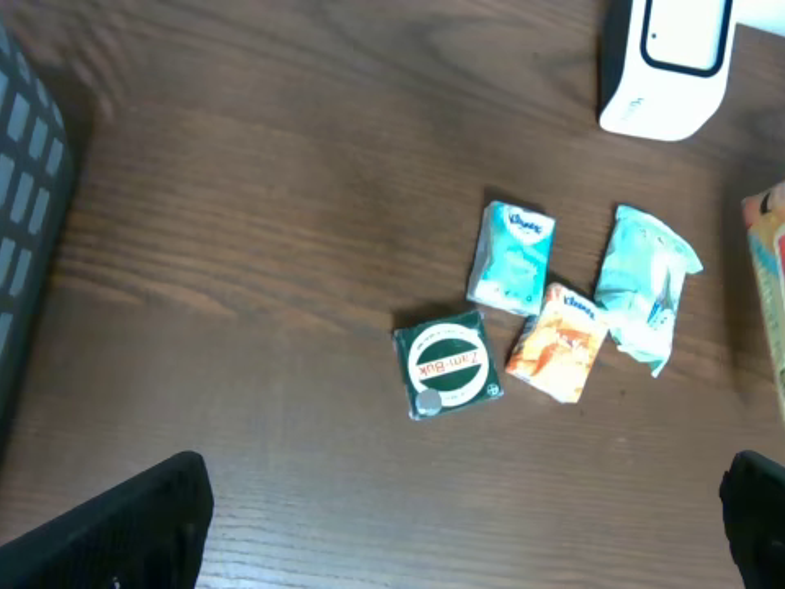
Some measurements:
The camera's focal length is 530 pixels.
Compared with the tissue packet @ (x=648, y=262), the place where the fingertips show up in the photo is lower.
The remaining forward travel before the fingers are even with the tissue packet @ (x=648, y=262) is 0.299 m.
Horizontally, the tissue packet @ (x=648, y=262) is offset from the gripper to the right.
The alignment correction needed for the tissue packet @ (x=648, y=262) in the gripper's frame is 0.139 m to the right and 0.081 m down.
